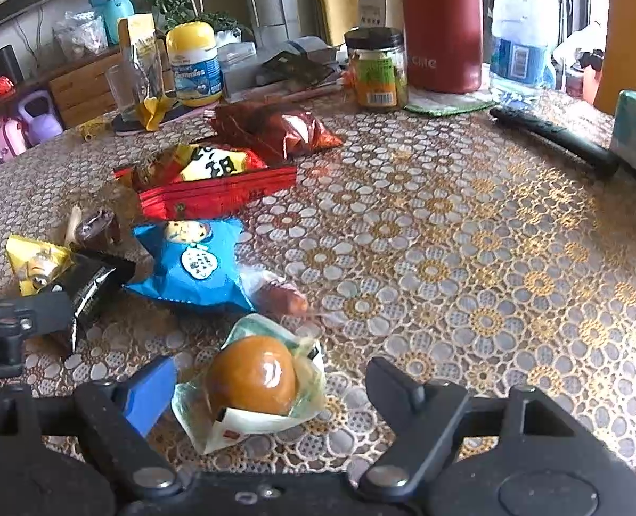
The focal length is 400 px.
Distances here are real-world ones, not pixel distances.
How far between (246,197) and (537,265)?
19.2cm

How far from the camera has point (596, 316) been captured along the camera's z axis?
0.596 feet

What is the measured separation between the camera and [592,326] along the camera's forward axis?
0.177m

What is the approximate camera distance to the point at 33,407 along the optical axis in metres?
0.064

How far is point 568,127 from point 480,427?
1.345ft

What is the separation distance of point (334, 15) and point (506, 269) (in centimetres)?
143.7

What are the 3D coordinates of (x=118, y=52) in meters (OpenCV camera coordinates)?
(-0.736, -0.802, 1.229)

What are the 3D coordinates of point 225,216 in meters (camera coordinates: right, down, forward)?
(-0.065, -0.029, 0.271)

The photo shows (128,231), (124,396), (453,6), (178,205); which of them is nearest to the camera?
(124,396)

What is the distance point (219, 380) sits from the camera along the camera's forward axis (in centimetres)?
13.7

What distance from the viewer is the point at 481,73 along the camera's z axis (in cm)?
43.7

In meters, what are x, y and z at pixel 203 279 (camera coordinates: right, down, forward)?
(-0.056, 0.010, 0.187)

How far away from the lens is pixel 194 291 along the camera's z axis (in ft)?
0.602

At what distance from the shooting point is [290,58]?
46.8 cm

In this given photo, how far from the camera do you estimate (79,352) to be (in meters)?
0.194

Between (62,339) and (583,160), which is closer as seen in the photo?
(62,339)

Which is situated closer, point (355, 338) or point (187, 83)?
point (355, 338)

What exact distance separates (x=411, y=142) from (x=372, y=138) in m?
0.037

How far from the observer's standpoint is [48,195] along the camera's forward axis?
0.348 meters

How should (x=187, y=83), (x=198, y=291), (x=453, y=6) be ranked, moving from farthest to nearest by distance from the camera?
(x=187, y=83), (x=453, y=6), (x=198, y=291)

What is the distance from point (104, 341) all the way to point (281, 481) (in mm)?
184

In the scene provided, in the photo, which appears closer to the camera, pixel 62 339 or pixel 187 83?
pixel 62 339

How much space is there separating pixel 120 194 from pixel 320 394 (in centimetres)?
27.2
